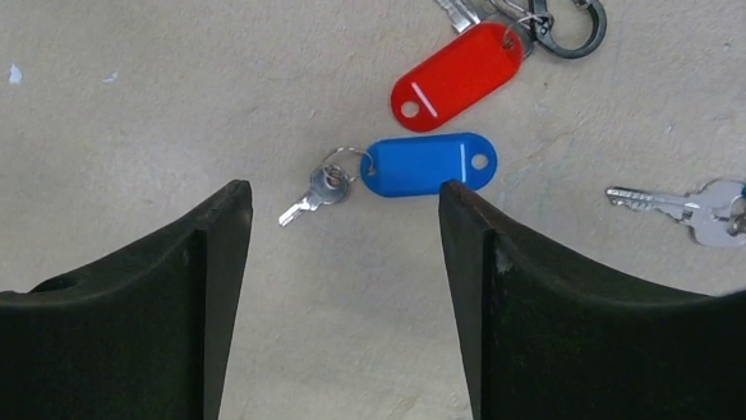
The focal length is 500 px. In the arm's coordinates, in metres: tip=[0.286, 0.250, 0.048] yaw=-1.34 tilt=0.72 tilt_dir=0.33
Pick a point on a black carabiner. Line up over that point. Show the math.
Black carabiner: pixel (537, 15)
Where the gripper would land: (353, 163)
Gap right in the image ≈ 0.060 m
Gap up in the image ≈ 0.052 m
Image right, in the arm's axes = (cos(yaw), sin(yaw)) = (cos(-1.34), sin(-1.34)) = (0.229, -0.973)
Image up, in the arm's axes = (-sin(yaw), cos(yaw)) = (0.973, 0.229)
Move = gap right × image right + gap up × image up = 0.060 × (0.229, -0.973) + 0.052 × (0.973, 0.229) = (0.064, -0.046) m
Target = tip + move = (0.286, 0.250) + (0.064, -0.046) = (0.350, 0.204) m
Distance to move = √(0.064² + (-0.046)²) = 0.079 m
Lined up before the move (within 0.02 m)? 0.079 ≥ 0.02, so no
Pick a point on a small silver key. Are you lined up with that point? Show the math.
Small silver key: pixel (715, 215)
Where the gripper would land: (353, 163)
Gap right in the image ≈ 0.132 m
Gap up in the image ≈ -0.019 m
Image right, in the arm's axes = (cos(yaw), sin(yaw)) = (cos(-1.34), sin(-1.34)) = (0.229, -0.973)
Image up, in the arm's axes = (-sin(yaw), cos(yaw)) = (0.973, 0.229)
Move = gap right × image right + gap up × image up = 0.132 × (0.229, -0.973) + (-0.019) × (0.973, 0.229) = (0.012, -0.133) m
Target = tip + move = (0.286, 0.250) + (0.012, -0.133) = (0.298, 0.117) m
Distance to move = √(0.012² + (-0.133)²) = 0.134 m
Lined up (within 0.02 m)? 0.134 ≥ 0.02, so no
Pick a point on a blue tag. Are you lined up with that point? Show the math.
Blue tag: pixel (411, 166)
Where the gripper would land: (353, 163)
Gap right in the image ≈ 0.022 m
Gap up in the image ≈ 0.000 m
Image right, in the arm's axes = (cos(yaw), sin(yaw)) = (cos(-1.34), sin(-1.34)) = (0.229, -0.973)
Image up, in the arm's axes = (-sin(yaw), cos(yaw)) = (0.973, 0.229)
Move = gap right × image right + gap up × image up = 0.022 × (0.229, -0.973) + 0.000 × (0.973, 0.229) = (0.005, -0.021) m
Target = tip + move = (0.286, 0.250) + (0.005, -0.021) = (0.291, 0.229) m
Distance to move = √(0.005² + (-0.021)²) = 0.022 m
Lined up (within 0.02 m)? 0.022 ≥ 0.02, so no
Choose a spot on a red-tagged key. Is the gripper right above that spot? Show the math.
Red-tagged key: pixel (483, 58)
Where the gripper would land: (353, 163)
Gap right in the image ≈ 0.044 m
Gap up in the image ≈ 0.039 m
Image right, in the arm's axes = (cos(yaw), sin(yaw)) = (cos(-1.34), sin(-1.34)) = (0.229, -0.973)
Image up, in the arm's axes = (-sin(yaw), cos(yaw)) = (0.973, 0.229)
Move = gap right × image right + gap up × image up = 0.044 × (0.229, -0.973) + 0.039 × (0.973, 0.229) = (0.048, -0.034) m
Target = tip + move = (0.286, 0.250) + (0.048, -0.034) = (0.334, 0.216) m
Distance to move = √(0.048² + (-0.034)²) = 0.059 m
Lined up (within 0.02 m)? 0.059 ≥ 0.02, so no
